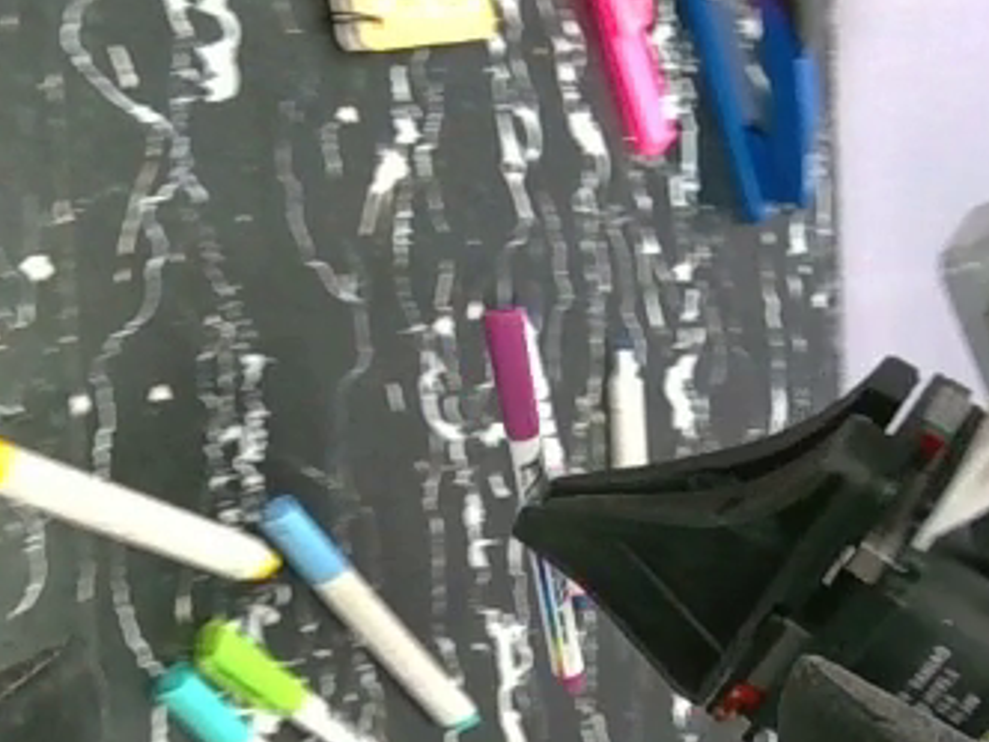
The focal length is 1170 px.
1. I want to add a text label beside the green cap at column 233, row 660 on its side facing the gripper. Should it go to the left or right of the green cap at column 233, row 660?
A: right
B: left
A: right
2. Coming at the blue cap at column 284, row 519 from the side nearest the gripper: is that from the right or left in the image?
A: right
B: left
A: right
3. Suppose the gripper grabbed at its current spot and missed the blue cap at column 284, row 519; from the camera's view, was the miss to the right or left of the blue cap at column 284, row 519?
A: right
B: left
A: right
